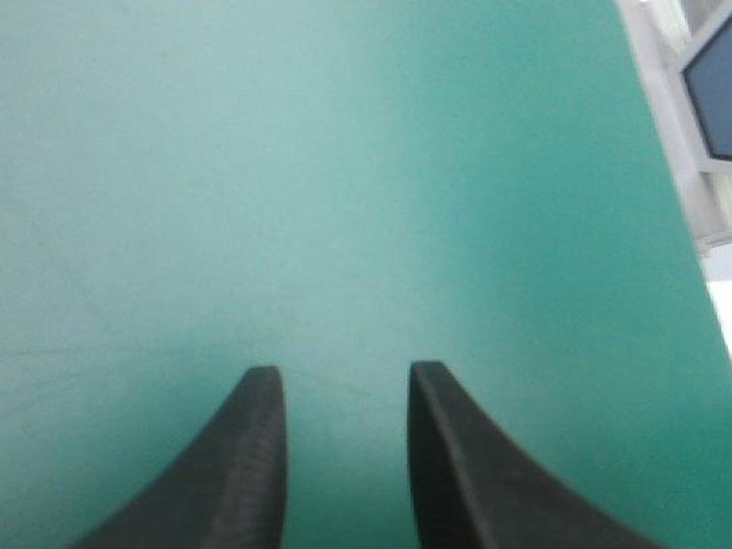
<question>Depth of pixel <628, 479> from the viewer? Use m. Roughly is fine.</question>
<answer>I'd estimate 0.57 metres.</answer>
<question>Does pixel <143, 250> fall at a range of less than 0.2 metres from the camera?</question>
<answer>nope</answer>
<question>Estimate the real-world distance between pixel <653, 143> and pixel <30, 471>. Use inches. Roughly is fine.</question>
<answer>My estimate is 31 inches.</answer>
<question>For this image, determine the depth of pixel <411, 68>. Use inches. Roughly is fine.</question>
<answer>Depth: 19 inches.</answer>
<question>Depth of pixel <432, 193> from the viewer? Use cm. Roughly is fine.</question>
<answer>Somewhere near 47 centimetres.</answer>
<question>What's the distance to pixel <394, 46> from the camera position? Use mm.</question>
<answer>Depth: 487 millimetres.</answer>
